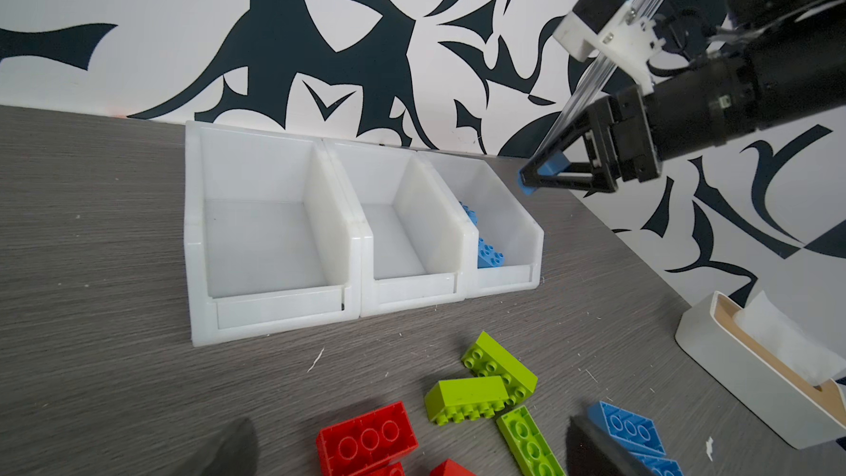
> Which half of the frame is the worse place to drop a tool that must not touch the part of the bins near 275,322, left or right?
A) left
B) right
A
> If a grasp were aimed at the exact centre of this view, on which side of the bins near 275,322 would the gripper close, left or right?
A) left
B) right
B
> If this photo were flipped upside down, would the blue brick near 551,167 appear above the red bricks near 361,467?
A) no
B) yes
A
